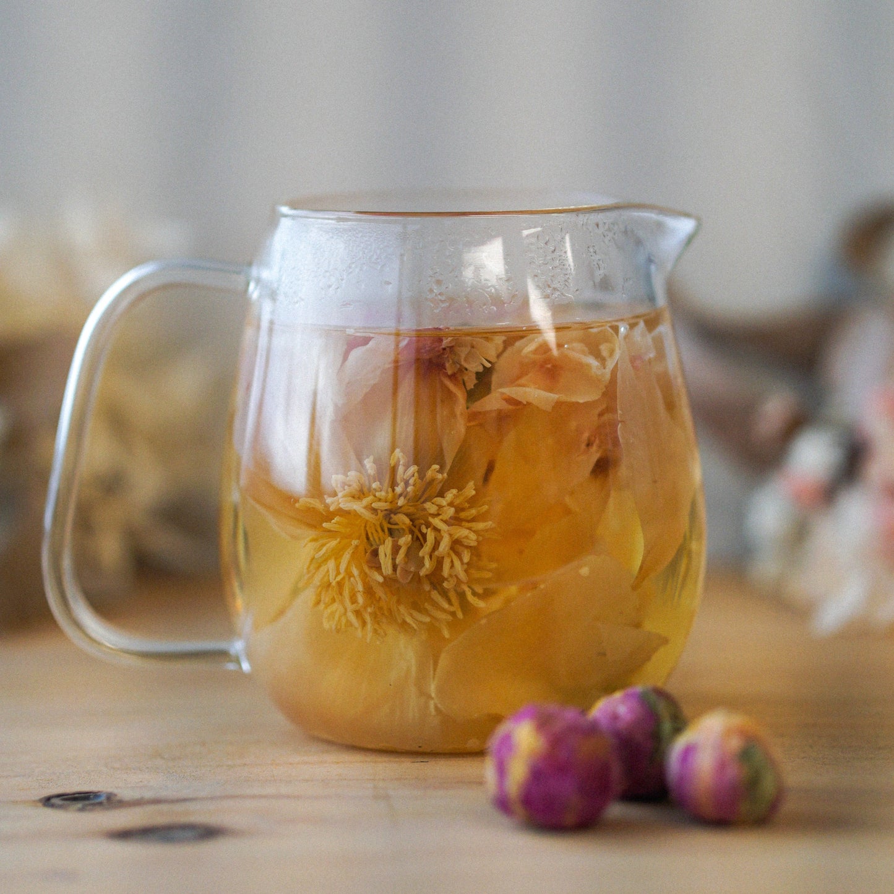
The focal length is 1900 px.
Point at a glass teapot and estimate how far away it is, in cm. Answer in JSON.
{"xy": [436, 465], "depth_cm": 35.5}
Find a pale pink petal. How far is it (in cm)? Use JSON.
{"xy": [654, 453], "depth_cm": 37.3}
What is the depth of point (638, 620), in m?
0.367
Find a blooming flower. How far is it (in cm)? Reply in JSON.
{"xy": [393, 549], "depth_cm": 35.7}
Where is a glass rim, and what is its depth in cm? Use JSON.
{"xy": [461, 196], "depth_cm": 45.1}
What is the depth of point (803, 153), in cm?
55.4
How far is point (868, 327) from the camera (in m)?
0.527
